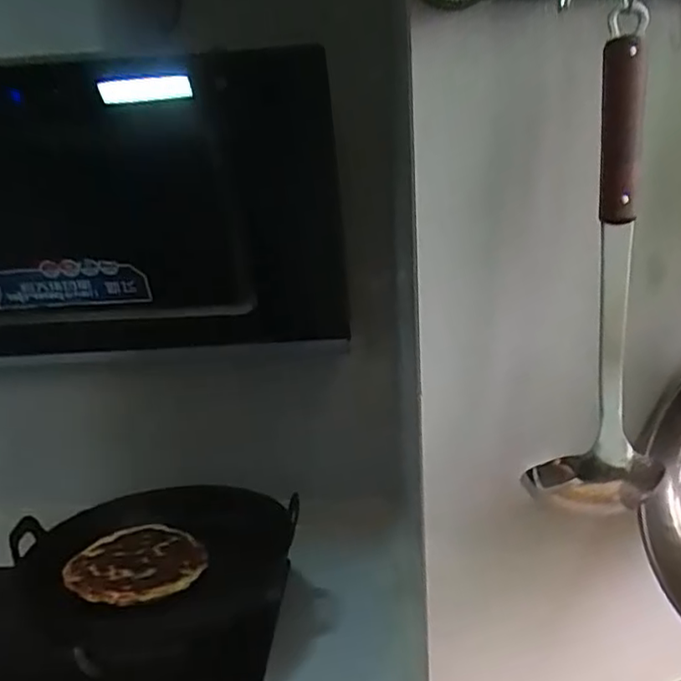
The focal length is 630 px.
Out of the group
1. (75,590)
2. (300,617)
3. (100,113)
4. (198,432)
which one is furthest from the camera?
(198,432)

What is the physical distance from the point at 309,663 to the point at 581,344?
0.549 m

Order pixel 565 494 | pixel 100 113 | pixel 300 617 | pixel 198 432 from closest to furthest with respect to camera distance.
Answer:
pixel 565 494 < pixel 100 113 < pixel 300 617 < pixel 198 432

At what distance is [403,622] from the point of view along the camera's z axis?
81.7cm

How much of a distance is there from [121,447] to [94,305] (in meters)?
0.278

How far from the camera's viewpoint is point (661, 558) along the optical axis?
44.3 centimetres

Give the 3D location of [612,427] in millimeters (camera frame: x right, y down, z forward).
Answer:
(172, 55, 398)

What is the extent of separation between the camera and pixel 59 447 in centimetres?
107.9

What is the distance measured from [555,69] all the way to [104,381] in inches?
32.01

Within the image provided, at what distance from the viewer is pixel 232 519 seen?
92.0 centimetres

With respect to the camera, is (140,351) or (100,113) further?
(140,351)

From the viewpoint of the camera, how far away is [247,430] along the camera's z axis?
3.588 feet

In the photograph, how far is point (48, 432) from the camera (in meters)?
1.065

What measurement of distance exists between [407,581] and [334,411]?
30.6cm

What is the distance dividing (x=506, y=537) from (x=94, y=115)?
601 millimetres

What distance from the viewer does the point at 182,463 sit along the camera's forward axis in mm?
1118

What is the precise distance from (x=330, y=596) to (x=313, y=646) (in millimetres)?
92

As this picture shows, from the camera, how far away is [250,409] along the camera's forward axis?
1062 mm

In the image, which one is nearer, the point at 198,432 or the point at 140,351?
the point at 140,351

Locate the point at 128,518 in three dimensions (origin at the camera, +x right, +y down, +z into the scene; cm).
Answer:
(-30.6, 25.6, 91.9)

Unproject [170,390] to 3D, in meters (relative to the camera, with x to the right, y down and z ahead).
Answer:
(-0.272, 0.079, 1.014)

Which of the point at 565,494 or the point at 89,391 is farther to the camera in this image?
the point at 89,391

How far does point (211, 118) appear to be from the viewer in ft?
2.206
